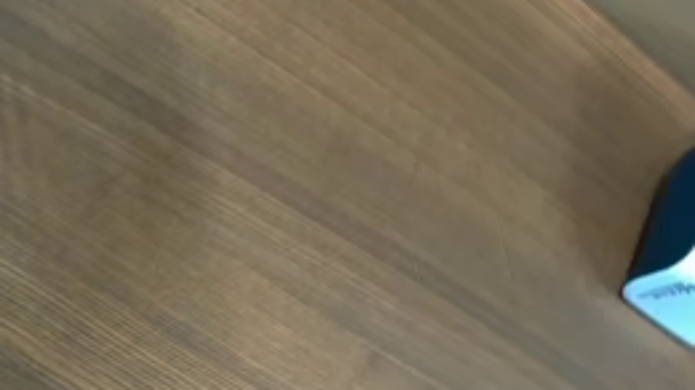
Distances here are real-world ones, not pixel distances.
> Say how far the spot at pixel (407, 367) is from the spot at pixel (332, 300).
Estimated: 2.2 in.
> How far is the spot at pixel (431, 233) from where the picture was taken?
Roughly 19.5 in.
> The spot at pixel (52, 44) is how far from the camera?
I'd estimate 16.2 in.
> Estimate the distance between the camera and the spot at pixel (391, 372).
Close to 18.3 in.
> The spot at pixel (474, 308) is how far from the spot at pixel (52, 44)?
Looks like 10.6 in.
